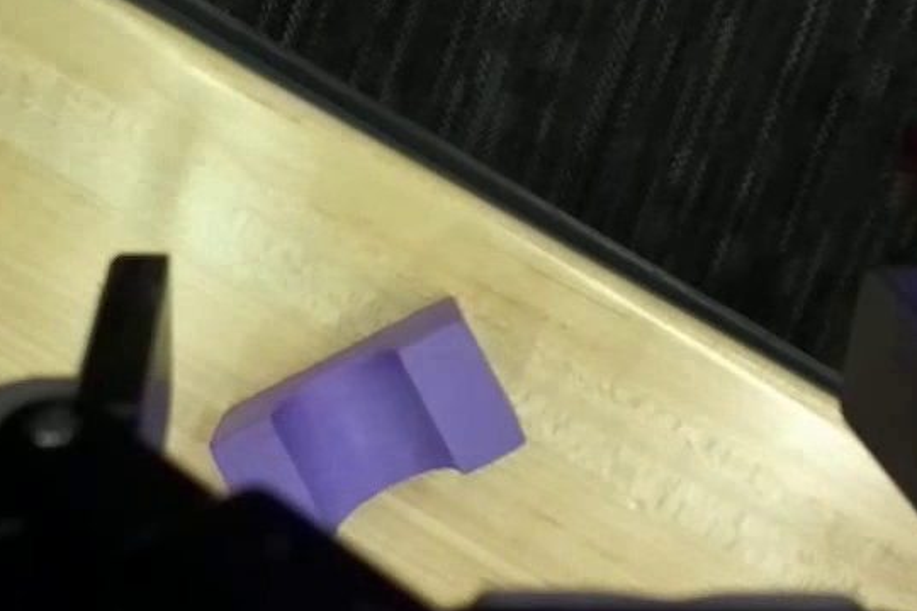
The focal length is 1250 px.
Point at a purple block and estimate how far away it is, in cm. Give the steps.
Pixel: (389, 413)
Edges: (326, 362), (390, 486)
Span in pixels = sqrt((390 - 326)^2 + (486 - 362)^2) = 140 px
True span: about 3.8 cm
Distance = focal length * true span / span in pixels = 1250 * 3.8 / 140 = 33.9 cm
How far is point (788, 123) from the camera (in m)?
1.325
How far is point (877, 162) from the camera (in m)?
1.318
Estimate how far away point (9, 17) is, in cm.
36.8
